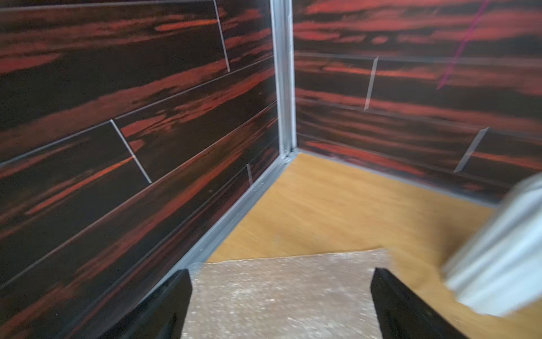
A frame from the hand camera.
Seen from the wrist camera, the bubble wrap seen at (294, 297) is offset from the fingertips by 1.3 inches to the right.
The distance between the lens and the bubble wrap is 12.3 inches.
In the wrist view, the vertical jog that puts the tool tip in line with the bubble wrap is 9.0 inches down.
